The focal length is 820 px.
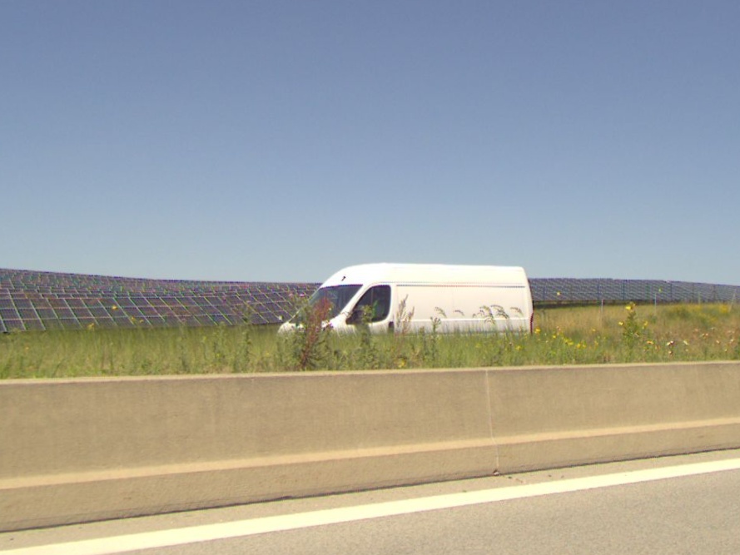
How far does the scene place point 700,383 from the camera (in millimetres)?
9125

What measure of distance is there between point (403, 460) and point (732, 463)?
3204 millimetres

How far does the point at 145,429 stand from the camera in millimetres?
5618

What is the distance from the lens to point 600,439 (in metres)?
8.06

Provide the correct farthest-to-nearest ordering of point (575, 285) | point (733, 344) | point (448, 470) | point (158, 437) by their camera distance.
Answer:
point (575, 285)
point (733, 344)
point (448, 470)
point (158, 437)

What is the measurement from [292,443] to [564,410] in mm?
2954

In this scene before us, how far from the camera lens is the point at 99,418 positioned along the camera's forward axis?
17.9ft

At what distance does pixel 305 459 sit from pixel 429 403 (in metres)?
1.31

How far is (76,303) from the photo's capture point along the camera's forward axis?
8647 mm

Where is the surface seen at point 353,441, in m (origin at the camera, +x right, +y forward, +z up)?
(-0.14, 6.54, -1.27)

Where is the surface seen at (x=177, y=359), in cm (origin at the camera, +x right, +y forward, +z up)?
(-172, 721, -71)

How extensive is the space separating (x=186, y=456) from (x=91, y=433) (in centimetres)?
68

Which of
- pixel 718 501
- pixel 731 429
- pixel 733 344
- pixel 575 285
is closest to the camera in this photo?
pixel 718 501

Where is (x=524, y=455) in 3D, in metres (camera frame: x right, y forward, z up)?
(1.40, 7.52, -1.56)

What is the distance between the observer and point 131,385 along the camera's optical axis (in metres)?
5.59

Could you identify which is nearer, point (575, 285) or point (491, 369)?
point (491, 369)

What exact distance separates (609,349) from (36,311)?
659 cm

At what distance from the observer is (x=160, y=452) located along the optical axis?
224 inches

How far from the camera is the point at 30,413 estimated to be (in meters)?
5.19

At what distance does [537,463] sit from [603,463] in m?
0.66

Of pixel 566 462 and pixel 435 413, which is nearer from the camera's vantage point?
pixel 435 413

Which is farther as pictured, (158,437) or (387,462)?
(387,462)

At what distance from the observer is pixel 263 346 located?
320 inches
